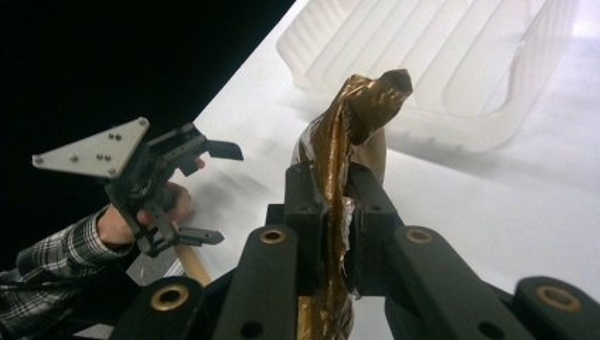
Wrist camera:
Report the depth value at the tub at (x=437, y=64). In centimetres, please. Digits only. 29.7
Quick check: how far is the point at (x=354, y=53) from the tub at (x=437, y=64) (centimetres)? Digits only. 8.2
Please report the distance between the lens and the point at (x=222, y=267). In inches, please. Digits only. 13.1
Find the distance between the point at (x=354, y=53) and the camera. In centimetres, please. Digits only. 31.5
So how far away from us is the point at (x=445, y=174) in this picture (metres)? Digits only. 0.248
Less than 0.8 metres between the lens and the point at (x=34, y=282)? Yes.
